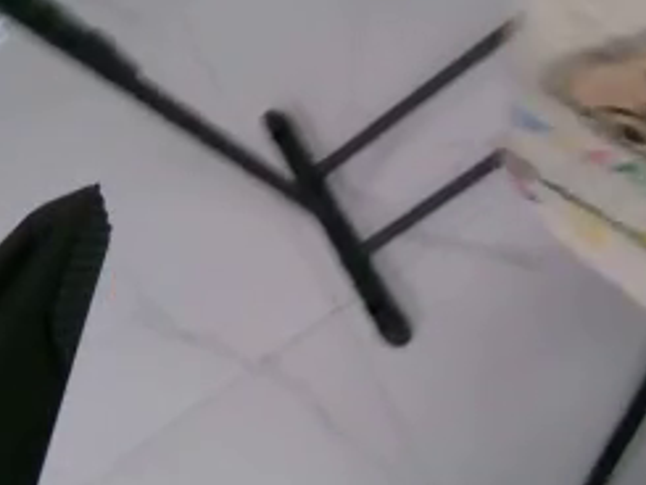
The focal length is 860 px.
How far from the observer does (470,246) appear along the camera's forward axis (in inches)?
43.75

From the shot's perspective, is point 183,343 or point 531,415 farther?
point 183,343

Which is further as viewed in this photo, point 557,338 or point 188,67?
point 188,67

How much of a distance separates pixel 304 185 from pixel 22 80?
64.4 centimetres

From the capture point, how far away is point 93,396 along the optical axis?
1287 millimetres

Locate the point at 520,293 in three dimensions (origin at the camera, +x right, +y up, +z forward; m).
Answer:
(0.250, -0.064, 1.066)

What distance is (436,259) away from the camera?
1.126 metres

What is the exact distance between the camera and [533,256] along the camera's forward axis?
107.2 centimetres

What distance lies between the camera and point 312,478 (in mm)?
1109

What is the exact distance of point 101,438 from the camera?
1261mm

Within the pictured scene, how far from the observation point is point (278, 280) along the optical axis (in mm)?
1216

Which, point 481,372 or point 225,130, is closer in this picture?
point 481,372

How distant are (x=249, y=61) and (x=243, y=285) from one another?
14.38 inches

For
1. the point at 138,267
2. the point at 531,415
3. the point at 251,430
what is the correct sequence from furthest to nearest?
the point at 138,267, the point at 251,430, the point at 531,415

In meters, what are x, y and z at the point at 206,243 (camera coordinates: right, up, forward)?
(-0.170, -0.002, 1.283)

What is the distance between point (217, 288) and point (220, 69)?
363mm

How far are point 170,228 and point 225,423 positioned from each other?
31.9 cm

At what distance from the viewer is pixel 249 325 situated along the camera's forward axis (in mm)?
1215

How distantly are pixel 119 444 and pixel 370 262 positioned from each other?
452mm

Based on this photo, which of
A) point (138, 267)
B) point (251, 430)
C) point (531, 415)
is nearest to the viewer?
point (531, 415)

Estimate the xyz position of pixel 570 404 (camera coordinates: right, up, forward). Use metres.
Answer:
(0.296, -0.192, 1.003)

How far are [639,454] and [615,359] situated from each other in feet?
0.365

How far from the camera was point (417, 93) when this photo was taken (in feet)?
3.968
